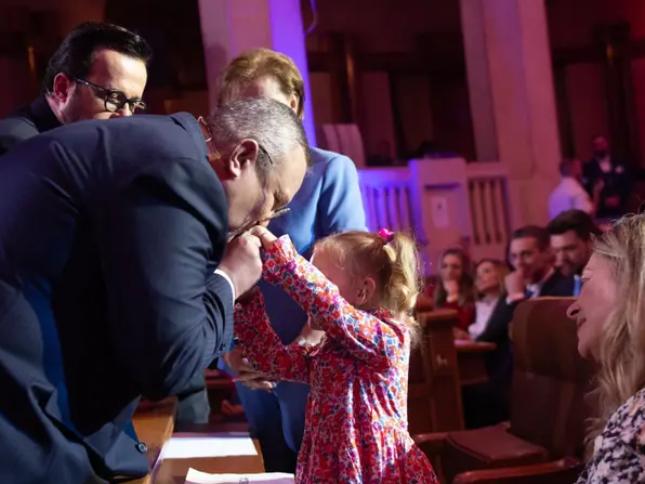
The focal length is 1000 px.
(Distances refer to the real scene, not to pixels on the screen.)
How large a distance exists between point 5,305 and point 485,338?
334 centimetres

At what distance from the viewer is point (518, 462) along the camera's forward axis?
2576 millimetres

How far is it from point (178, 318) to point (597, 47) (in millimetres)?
12408

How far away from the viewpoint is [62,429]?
1.35 metres

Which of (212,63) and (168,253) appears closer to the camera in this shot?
(168,253)

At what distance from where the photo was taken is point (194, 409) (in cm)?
400

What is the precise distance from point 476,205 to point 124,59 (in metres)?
6.46

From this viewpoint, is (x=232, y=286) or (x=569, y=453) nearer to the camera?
(x=232, y=286)

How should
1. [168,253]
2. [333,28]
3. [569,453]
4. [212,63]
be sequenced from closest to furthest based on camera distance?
1. [168,253]
2. [569,453]
3. [212,63]
4. [333,28]

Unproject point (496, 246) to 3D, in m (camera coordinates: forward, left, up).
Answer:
(8.39, -1.45, -0.04)

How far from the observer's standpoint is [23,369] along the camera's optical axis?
1.31m

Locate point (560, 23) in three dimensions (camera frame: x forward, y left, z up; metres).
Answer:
(12.95, -3.07, 2.82)

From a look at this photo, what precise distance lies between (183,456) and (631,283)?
3.51 feet

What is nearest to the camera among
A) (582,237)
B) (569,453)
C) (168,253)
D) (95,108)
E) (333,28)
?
(168,253)

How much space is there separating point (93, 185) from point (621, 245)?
85cm

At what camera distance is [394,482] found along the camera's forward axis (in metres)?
2.12

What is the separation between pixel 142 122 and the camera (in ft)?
4.61

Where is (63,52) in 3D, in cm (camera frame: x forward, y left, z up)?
(209, 54, 40)

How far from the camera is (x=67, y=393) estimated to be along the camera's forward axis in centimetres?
138

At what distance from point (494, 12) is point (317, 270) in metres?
7.25

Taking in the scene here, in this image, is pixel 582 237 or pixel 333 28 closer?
pixel 582 237

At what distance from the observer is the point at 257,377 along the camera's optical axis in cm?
225

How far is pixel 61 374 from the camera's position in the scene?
1366 millimetres
